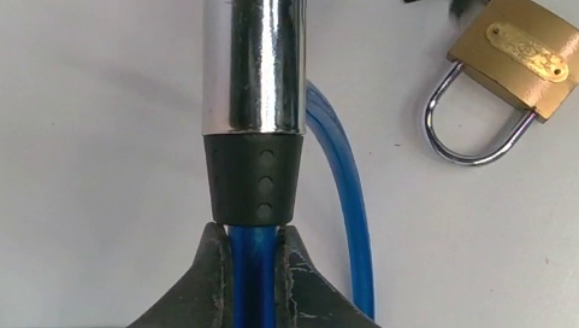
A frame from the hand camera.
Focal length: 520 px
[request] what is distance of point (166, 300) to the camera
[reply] Approx. 8.9 cm
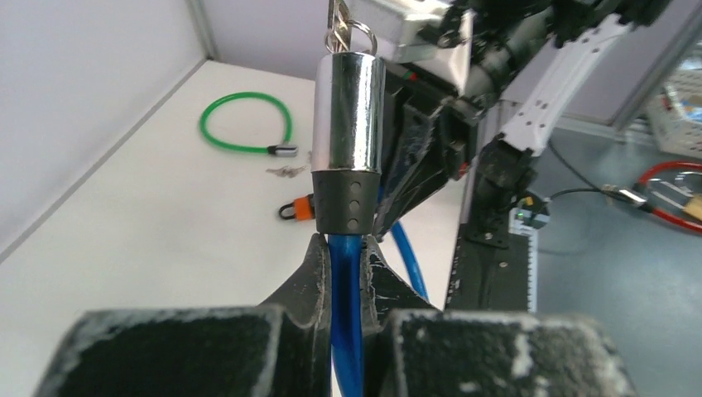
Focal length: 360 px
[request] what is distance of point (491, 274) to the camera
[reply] Approx. 56.8 cm
